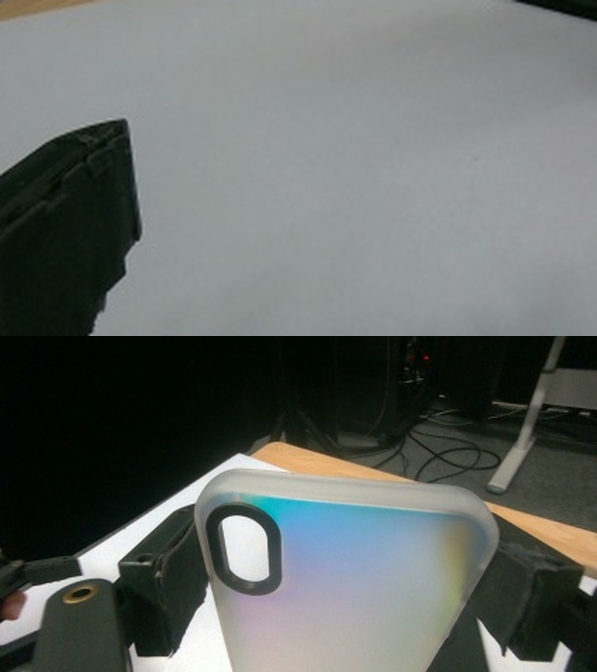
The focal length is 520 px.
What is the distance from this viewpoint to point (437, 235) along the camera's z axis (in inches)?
7.73

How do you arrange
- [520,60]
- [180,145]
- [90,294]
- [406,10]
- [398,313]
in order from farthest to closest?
[406,10] → [520,60] → [180,145] → [398,313] → [90,294]

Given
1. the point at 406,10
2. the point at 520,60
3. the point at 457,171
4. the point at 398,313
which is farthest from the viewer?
the point at 406,10

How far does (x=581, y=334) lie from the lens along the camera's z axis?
16.2 centimetres

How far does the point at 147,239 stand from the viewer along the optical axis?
0.687 feet

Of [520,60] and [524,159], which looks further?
[520,60]

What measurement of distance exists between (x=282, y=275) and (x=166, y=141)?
0.100 m

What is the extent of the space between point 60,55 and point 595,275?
1.021ft

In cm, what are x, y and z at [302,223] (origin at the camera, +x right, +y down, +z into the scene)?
(0.2, 2.2, 20.8)

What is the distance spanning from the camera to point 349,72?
0.930 feet

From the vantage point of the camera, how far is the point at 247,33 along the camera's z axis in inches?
12.80

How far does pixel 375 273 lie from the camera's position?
0.187 meters

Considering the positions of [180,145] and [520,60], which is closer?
[180,145]

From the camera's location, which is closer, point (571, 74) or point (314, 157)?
point (314, 157)

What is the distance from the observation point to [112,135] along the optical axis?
0.276 ft

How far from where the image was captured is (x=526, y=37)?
293mm

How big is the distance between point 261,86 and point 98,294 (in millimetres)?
210

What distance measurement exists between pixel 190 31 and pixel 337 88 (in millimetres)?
119

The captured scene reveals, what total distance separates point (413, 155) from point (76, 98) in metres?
0.185

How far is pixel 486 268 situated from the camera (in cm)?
18.3

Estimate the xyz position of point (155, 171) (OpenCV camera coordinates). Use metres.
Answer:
(-0.064, 0.001, 0.238)

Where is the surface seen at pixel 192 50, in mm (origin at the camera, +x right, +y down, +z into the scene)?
(-64, -72, 316)

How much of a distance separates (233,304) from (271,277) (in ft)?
0.052
